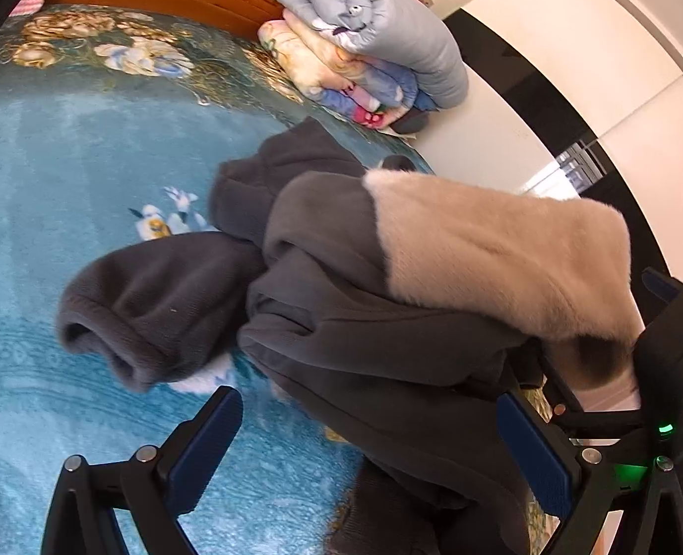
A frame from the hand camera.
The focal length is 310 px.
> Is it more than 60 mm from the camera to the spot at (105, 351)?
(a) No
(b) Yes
b
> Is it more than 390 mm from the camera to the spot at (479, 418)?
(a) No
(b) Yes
a
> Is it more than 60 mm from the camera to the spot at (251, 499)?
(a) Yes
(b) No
a
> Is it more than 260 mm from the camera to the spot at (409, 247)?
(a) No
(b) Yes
a
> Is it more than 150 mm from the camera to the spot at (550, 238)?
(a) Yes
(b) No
a
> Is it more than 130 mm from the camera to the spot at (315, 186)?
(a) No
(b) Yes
b
